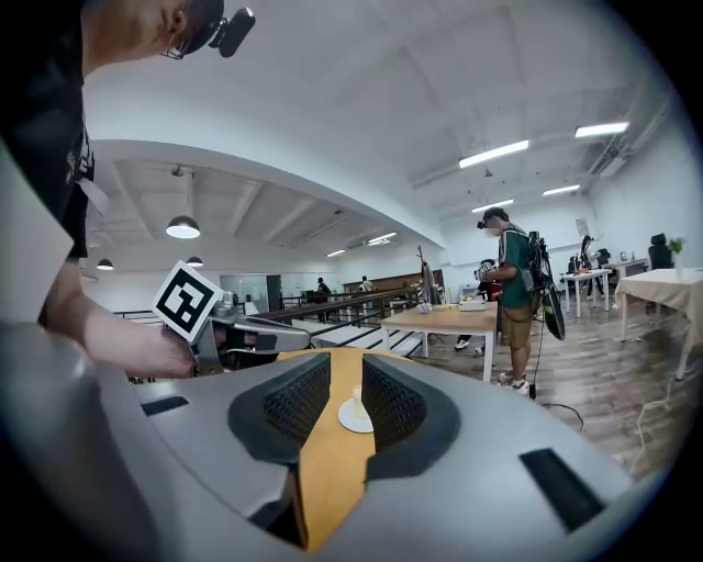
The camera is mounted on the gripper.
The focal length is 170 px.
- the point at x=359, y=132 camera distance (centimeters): 225
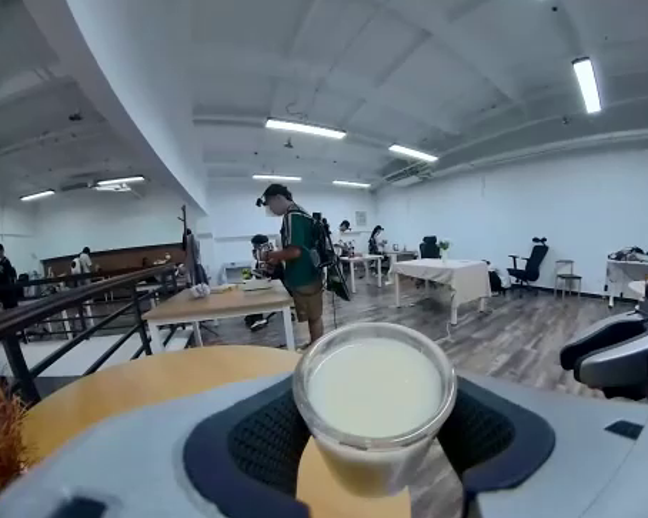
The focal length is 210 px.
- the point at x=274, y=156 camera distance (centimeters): 548
